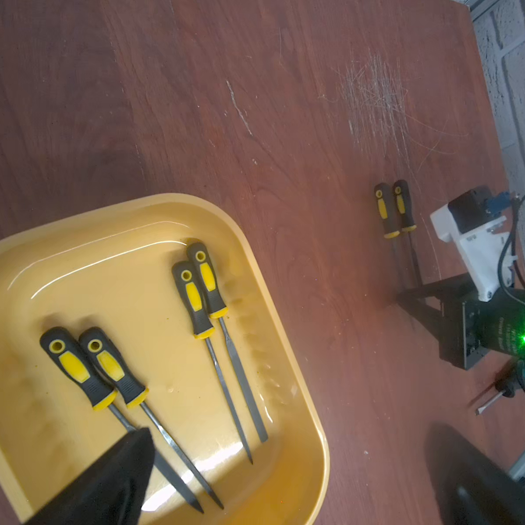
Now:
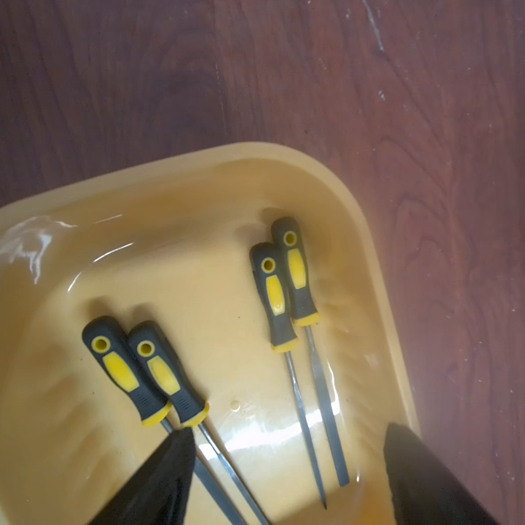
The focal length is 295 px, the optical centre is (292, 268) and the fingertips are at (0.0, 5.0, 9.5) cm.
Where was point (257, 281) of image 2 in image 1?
[179, 288]
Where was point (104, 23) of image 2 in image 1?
[49, 120]
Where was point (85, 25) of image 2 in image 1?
[34, 121]
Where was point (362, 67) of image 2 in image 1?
[239, 145]
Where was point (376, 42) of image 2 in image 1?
[246, 130]
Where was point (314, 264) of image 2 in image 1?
[220, 272]
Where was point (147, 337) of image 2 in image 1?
[96, 337]
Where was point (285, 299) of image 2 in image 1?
[202, 299]
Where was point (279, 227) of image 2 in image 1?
[192, 249]
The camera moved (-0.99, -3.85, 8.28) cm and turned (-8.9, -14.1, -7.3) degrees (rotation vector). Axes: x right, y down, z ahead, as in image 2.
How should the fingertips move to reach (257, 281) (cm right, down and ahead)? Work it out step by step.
Same point in image 1: (179, 288)
Lens distortion: small
Without the rotation = (179, 288) rotated by (8.9, 14.1, 7.3) degrees = (257, 233)
Disparity in y = 233 - 281 = -48 px
Pixels from centre = 233 - 268 = -35 px
Depth = (focal length * move down - pixels from centre * move ahead) / disparity = (295 * (-3.85) - (-35) * 8.28) / (-48) = (-1135.75 - (-289.8)) / (-48) = -845.95 / (-48) = 17.6 cm
Right of the camera = (x - centre x) * depth / focal length = (257 - 292) * 17.6 / 295 = -2.1 cm
Down from the camera = (y - centre y) * depth / focal length = (281 - 268) * 17.6 / 295 = 0.8 cm
From the fingertips = (right, down, depth) - fingertips = (-2.1, 0.8, 17.6) - (0.0, 5.0, 9.5) = (-2.1, -4.2, 8.1) cm
Between the fingers? no
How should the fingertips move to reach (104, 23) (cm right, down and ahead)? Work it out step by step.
Same point in image 1: (49, 120)
Lens distortion: small
Without the rotation = (49, 120) rotated by (8.9, 14.1, 7.3) degrees = (157, 61)
Disparity in x = 157 - 104 = 53 px
Pixels from centre = 157 - 292 = -135 px
Depth = (focal length * move right - pixels from centre * move ahead) / disparity = (295 * (-0.99) - (-135) * 8.28) / 53 = (-292.05 - (-1117.8)) / 53 = 825.75 / 53 = 15.6 cm
Right of the camera ≈ -10.0 cm
Down from the camera ≈ -12.3 cm
From the fingertips = (right, down, depth) - fingertips = (-10.0, -12.3, 15.6) - (0.0, 5.0, 9.5) = (-10.0, -17.3, 6.1) cm
Between the fingers? no
